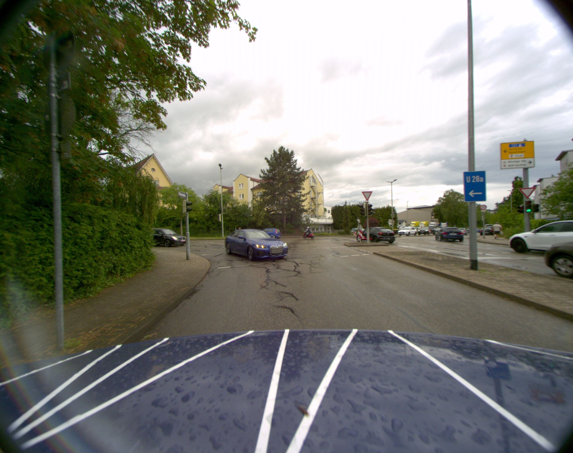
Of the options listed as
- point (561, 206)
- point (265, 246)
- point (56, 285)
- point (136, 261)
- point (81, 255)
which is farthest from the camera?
point (561, 206)

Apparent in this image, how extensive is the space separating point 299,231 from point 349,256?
2788cm

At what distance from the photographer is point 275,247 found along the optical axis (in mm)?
9272

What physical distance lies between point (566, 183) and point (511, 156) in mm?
3107

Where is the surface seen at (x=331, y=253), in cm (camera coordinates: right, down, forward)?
(257, 144, 1192)

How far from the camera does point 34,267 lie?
131 inches

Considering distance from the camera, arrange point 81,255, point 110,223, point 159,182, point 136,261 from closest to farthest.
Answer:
point 81,255, point 110,223, point 136,261, point 159,182

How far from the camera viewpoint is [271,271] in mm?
7684

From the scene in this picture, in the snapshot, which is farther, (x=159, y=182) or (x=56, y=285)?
(x=159, y=182)

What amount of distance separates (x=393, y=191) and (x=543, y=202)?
17505 mm

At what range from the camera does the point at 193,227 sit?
3389cm

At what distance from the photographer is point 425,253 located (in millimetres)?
10219

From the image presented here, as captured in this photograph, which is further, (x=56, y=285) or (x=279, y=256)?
(x=279, y=256)

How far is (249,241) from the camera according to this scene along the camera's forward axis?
9.94 meters

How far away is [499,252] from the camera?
1103cm

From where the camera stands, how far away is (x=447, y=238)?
18836 millimetres

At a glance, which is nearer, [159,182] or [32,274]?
[32,274]

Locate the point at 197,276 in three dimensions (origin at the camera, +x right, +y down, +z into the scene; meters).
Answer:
(-3.04, 1.60, 6.81)

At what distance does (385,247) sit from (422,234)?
1090 inches

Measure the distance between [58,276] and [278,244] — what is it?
6.94 m

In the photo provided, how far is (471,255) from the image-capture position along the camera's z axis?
33.1 ft

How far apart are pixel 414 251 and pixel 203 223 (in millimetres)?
33554

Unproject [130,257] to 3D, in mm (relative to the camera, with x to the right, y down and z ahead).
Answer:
(-4699, 861, 6000)
